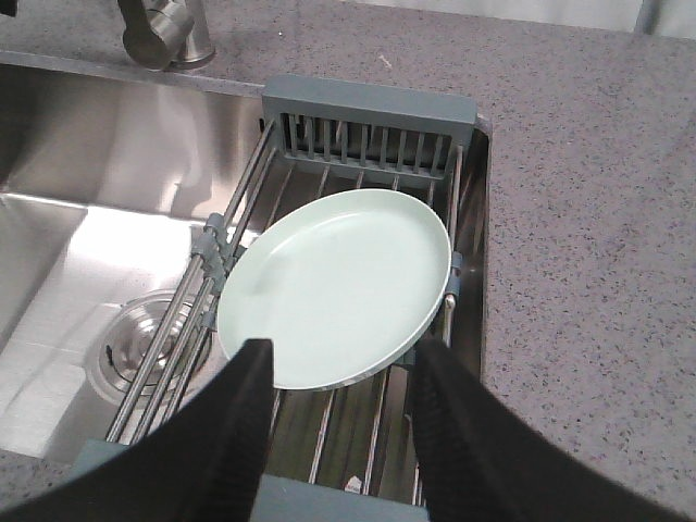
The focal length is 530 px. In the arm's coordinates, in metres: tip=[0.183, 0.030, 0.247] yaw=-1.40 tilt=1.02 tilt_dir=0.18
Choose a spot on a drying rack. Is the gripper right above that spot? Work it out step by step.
Drying rack: pixel (369, 109)
Going straight down, the gripper lands at: (343, 515)
Gap right in the picture ≈ 0.020 m
Gap up in the picture ≈ 0.309 m
Picture right, in the arm's axes = (cos(yaw), sin(yaw)) = (cos(-1.40), sin(-1.40)) = (0.170, -0.985)
Picture up, in the arm's axes = (-sin(yaw), cos(yaw)) = (0.985, 0.170)
Move = gap right × picture right + gap up × picture up = 0.020 × (0.170, -0.985) + 0.309 × (0.985, 0.170) = (0.308, 0.033) m
Target = tip + move = (0.183, 0.030) + (0.308, 0.033) = (0.491, 0.063) m
Length of the move = √(0.308² + 0.033²) = 0.310 m
Lined up (within 0.02 m)? 0.310 ≥ 0.02, so no
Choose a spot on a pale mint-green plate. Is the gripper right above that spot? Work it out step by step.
Pale mint-green plate: pixel (337, 285)
Going straight down, the gripper lands at: (343, 515)
Gap right in the picture ≈ -0.005 m
Gap up in the picture ≈ 0.158 m
Picture right, in the arm's axes = (cos(yaw), sin(yaw)) = (cos(-1.40), sin(-1.40)) = (0.170, -0.985)
Picture up, in the arm's axes = (-sin(yaw), cos(yaw)) = (0.985, 0.170)
Move = gap right × picture right + gap up × picture up = -0.005 × (0.170, -0.985) + 0.158 × (0.985, 0.170) = (0.155, 0.032) m
Target = tip + move = (0.183, 0.030) + (0.155, 0.032) = (0.338, 0.062) m
Length of the move = √(0.155² + 0.032²) = 0.158 m
Lined up (within 0.02 m)? 0.158 ≥ 0.02, so no
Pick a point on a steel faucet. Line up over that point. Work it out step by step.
Steel faucet: pixel (163, 33)
Going straight down, the gripper lands at: (343, 515)
Gap right in the picture ≈ -0.145 m
Gap up in the picture ≈ 0.341 m
Picture right, in the arm's axes = (cos(yaw), sin(yaw)) = (cos(-1.40), sin(-1.40)) = (0.170, -0.985)
Picture up, in the arm's axes = (-sin(yaw), cos(yaw)) = (0.985, 0.170)
Move = gap right × picture right + gap up × picture up = -0.145 × (0.170, -0.985) + 0.341 × (0.985, 0.170) = (0.311, 0.201) m
Target = tip + move = (0.183, 0.030) + (0.311, 0.201) = (0.494, 0.231) m
Length of the move = √(0.311² + 0.201²) = 0.370 m
Lined up before the move (within 0.02 m)? 0.370 ≥ 0.02, so no
